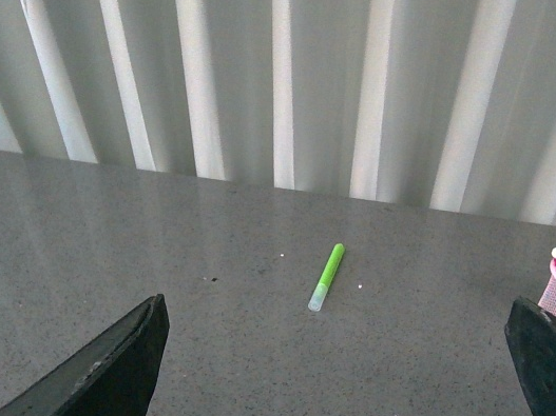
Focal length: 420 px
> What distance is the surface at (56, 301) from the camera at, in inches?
I'd estimate 20.2 in.
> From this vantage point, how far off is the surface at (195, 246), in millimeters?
Approximately 617 mm.
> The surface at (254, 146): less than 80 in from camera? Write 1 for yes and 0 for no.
1
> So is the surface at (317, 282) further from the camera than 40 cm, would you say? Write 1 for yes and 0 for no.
1
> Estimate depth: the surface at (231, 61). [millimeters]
Depth: 709 mm.
